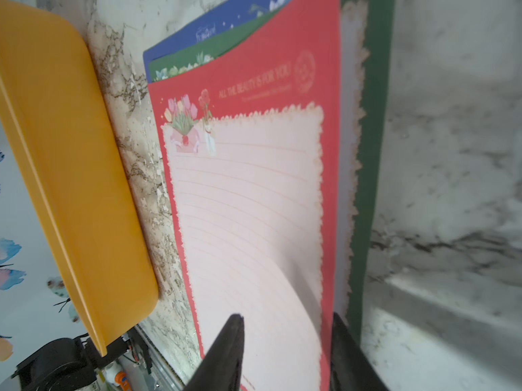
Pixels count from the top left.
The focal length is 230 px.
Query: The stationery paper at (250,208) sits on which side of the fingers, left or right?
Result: left
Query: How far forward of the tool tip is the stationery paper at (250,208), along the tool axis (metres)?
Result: 0.051
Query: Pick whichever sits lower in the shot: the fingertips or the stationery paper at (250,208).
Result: the fingertips
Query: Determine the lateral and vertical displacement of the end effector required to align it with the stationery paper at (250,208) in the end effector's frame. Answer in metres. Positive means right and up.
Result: -0.017, 0.026
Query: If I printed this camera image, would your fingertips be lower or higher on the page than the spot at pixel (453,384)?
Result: higher
